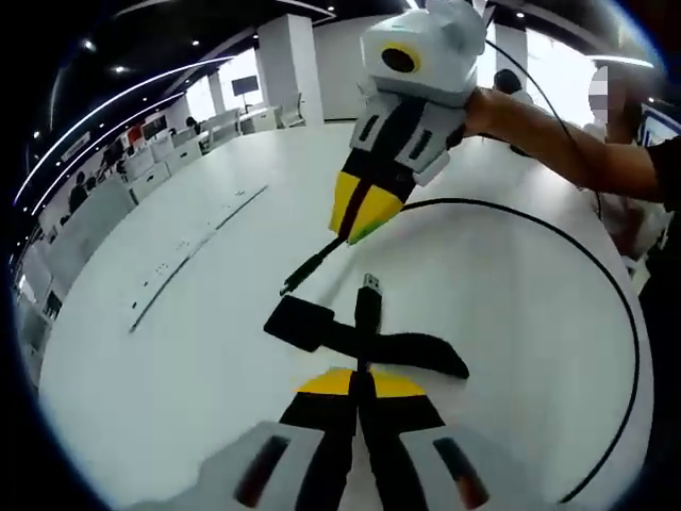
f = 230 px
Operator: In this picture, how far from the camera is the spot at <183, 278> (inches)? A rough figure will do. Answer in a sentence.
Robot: The estimated depth of the spot at <183, 278> from the camera is 8 in.
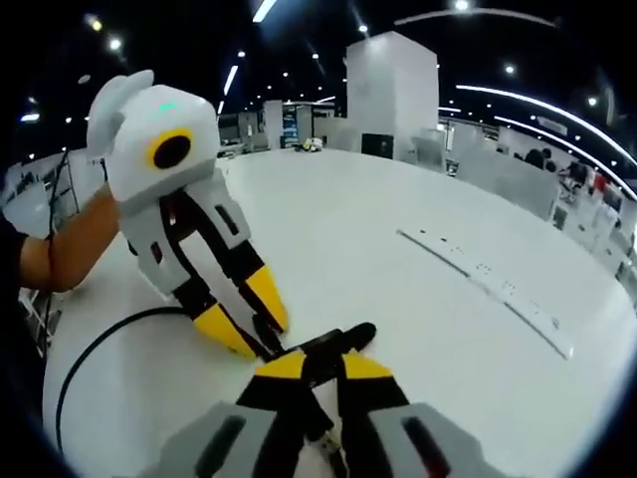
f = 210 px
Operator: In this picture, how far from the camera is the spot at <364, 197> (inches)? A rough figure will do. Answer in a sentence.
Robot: The estimated depth of the spot at <364, 197> from the camera is 17 in.
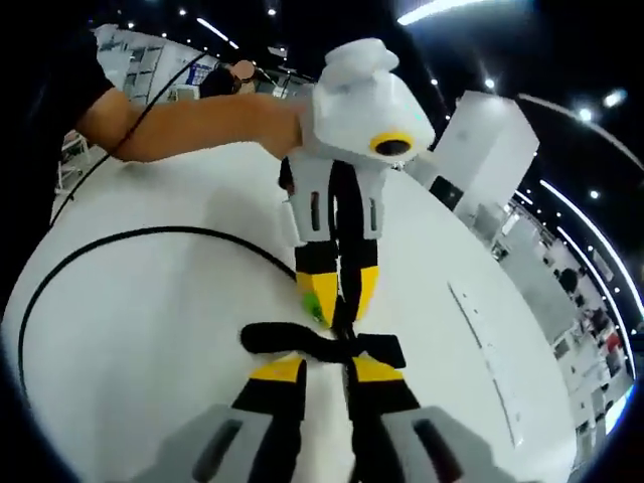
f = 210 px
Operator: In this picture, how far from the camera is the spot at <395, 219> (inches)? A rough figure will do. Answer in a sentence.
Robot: The estimated depth of the spot at <395, 219> from the camera is 17 in.
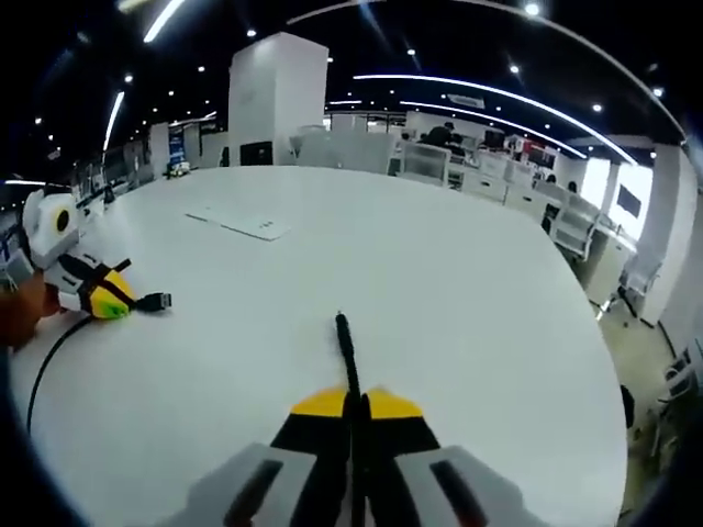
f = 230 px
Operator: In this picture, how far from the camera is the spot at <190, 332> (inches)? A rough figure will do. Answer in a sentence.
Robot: The estimated depth of the spot at <190, 332> from the camera is 6 in.
